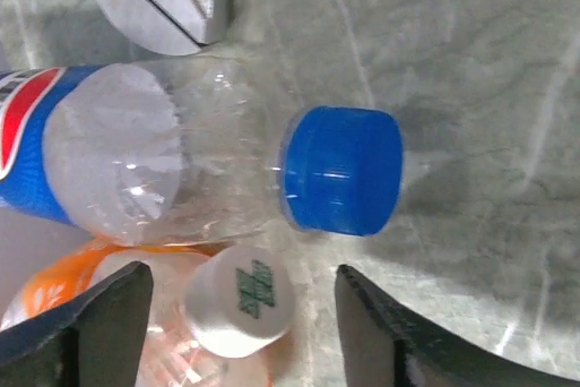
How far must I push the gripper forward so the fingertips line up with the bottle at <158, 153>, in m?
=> In the gripper's forward direction, the gap from the tips to the bottle at <158, 153> measures 0.013 m.
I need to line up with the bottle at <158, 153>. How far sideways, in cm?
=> The lateral offset of the bottle at <158, 153> from the gripper fingertips is 2.1 cm to the left.
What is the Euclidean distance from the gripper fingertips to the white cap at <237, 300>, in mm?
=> Right now, the white cap at <237, 300> is 23 mm from the gripper tips.
